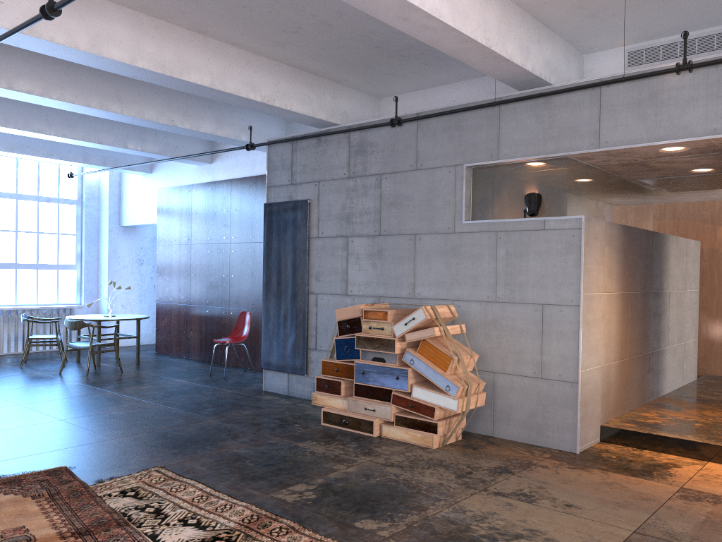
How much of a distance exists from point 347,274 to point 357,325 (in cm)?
116

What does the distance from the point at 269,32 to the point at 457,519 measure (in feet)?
15.9

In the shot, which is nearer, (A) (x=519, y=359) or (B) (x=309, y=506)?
(B) (x=309, y=506)

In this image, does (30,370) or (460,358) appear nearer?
(460,358)

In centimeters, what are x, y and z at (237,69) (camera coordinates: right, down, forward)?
(-159, -229, 665)

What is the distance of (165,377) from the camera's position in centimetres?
932

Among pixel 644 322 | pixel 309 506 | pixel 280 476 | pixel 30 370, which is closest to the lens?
pixel 309 506

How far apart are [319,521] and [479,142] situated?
3.97 meters

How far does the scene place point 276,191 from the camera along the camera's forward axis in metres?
8.24

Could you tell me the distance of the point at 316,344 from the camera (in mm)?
7763

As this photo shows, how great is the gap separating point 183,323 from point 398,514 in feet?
27.0

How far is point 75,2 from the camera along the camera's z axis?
17.5 ft

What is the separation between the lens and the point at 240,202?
10335mm

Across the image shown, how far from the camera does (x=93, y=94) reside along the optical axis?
287 inches

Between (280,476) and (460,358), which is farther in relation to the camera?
(460,358)

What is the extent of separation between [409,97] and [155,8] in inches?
135

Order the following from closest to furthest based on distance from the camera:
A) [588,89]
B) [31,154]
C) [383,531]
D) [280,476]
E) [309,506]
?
[383,531]
[309,506]
[280,476]
[588,89]
[31,154]

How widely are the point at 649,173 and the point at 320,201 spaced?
378 cm

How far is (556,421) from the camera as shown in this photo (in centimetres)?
576

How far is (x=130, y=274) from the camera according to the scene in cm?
1312

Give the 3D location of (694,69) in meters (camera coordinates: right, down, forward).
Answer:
(2.47, -1.73, 5.02)

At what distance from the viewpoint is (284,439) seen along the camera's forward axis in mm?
5942

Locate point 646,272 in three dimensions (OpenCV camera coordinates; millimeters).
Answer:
(2919, -142, 7047)
